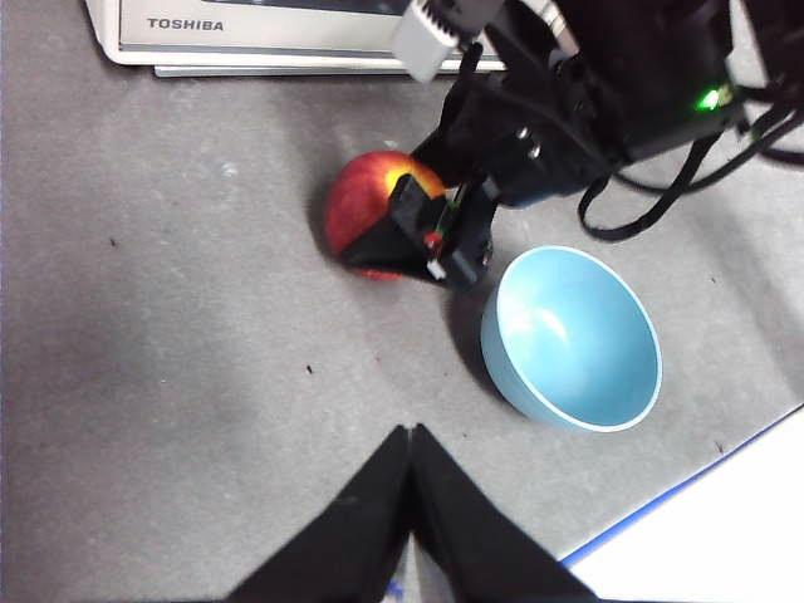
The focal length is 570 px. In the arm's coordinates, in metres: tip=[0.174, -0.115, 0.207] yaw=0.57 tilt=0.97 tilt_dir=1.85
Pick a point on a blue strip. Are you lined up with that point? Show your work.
Blue strip: pixel (579, 553)
Spot straight below the gripper: (260, 560)
Offset right in the image ≈ 0.193 m
Offset up in the image ≈ 0.013 m
Image right, in the arm's axes = (cos(yaw), sin(yaw)) = (cos(0.57), sin(0.57)) = (0.842, 0.540)
Image up, in the arm's axes = (-sin(yaw), cos(yaw)) = (-0.540, 0.842)
Move = offset right × image right + offset up × image up = 0.193 × (0.842, 0.540) + 0.013 × (-0.540, 0.842) = (0.155, 0.115) m
Target = tip + move = (0.174, -0.115) + (0.155, 0.115) = (0.329, 0.000) m
Distance to move = √(0.155² + 0.115²) = 0.193 m
Lined up (within 0.02 m)? 0.193 ≥ 0.02, so no
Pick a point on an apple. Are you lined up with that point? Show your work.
Apple: pixel (364, 185)
Spot straight below the gripper: (260, 560)
Offset right in the image ≈ 0.021 m
Offset up in the image ≈ 0.187 m
Image right, in the arm's axes = (cos(yaw), sin(yaw)) = (cos(0.57), sin(0.57)) = (0.842, 0.540)
Image up, in the arm's axes = (-sin(yaw), cos(yaw)) = (-0.540, 0.842)
Move = offset right × image right + offset up × image up = 0.021 × (0.842, 0.540) + 0.187 × (-0.540, 0.842) = (-0.083, 0.169) m
Target = tip + move = (0.174, -0.115) + (-0.083, 0.169) = (0.091, 0.054) m
Distance to move = √((-0.083)² + 0.169²) = 0.188 m
Lined up (within 0.02 m)? 0.188 ≥ 0.02, so no
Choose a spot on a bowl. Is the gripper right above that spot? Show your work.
Bowl: pixel (568, 333)
Spot straight below the gripper: (260, 560)
Offset right in the image ≈ 0.196 m
Offset up in the image ≈ 0.155 m
Image right, in the arm's axes = (cos(yaw), sin(yaw)) = (cos(0.57), sin(0.57)) = (0.842, 0.540)
Image up, in the arm's axes = (-sin(yaw), cos(yaw)) = (-0.540, 0.842)
Move = offset right × image right + offset up × image up = 0.196 × (0.842, 0.540) + 0.155 × (-0.540, 0.842) = (0.081, 0.236) m
Target = tip + move = (0.174, -0.115) + (0.081, 0.236) = (0.255, 0.121) m
Distance to move = √(0.081² + 0.236²) = 0.250 m
Lined up (within 0.02 m)? 0.250 ≥ 0.02, so no
